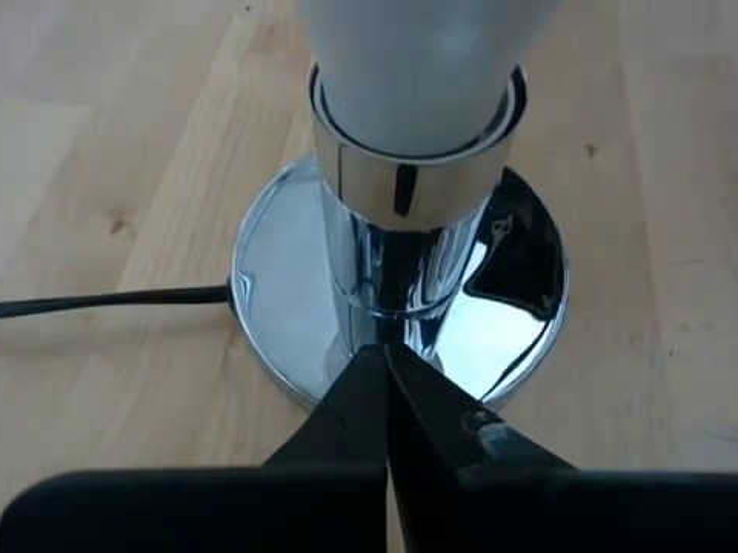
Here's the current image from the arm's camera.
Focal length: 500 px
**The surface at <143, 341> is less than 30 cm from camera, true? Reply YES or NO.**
YES

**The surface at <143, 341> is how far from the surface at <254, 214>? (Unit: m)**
approximately 0.05 m

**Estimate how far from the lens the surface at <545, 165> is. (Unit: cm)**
approximately 18 cm

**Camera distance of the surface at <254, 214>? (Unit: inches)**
approximately 6 in

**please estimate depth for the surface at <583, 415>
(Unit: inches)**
approximately 6 in

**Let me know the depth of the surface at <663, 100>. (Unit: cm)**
approximately 20 cm

